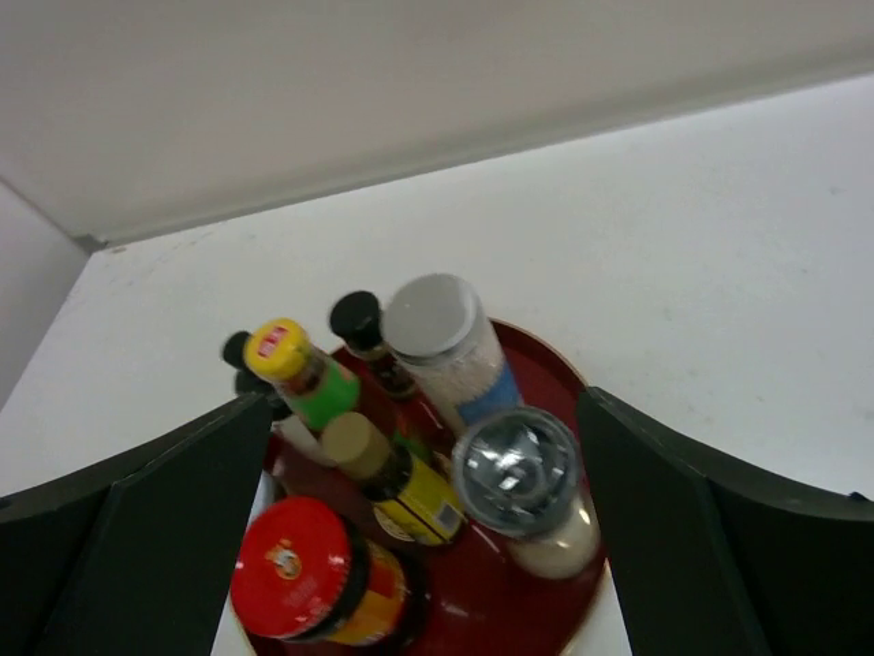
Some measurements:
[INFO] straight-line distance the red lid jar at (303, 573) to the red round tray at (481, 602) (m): 0.145
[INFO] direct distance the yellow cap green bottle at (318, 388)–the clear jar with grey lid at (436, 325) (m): 0.073
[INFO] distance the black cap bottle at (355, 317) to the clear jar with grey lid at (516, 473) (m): 0.179
